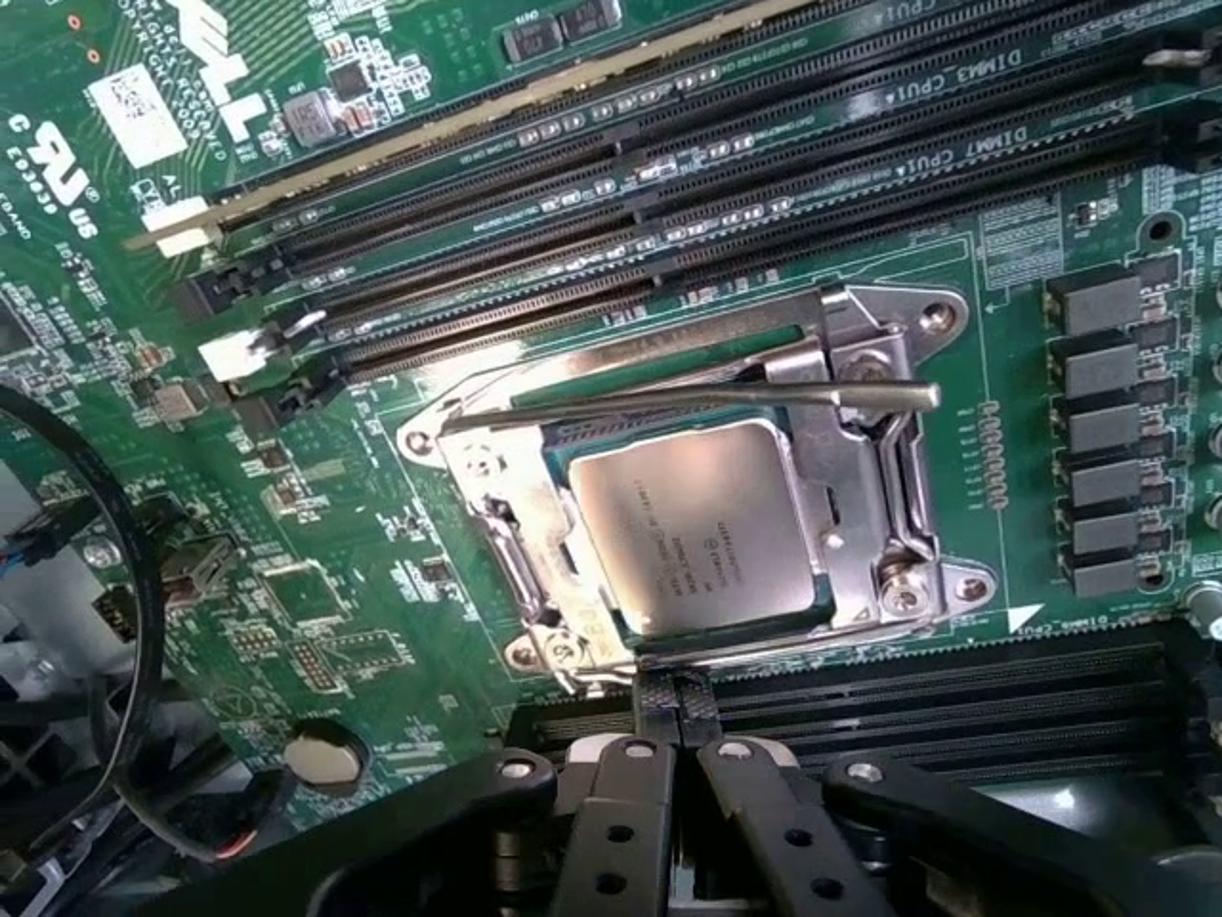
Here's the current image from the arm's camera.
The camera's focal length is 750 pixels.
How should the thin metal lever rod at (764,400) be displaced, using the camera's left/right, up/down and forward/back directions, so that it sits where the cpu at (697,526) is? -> left: 10 millimeters / down: 22 millimeters / forward: 13 millimeters
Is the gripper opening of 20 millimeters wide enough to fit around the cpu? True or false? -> false
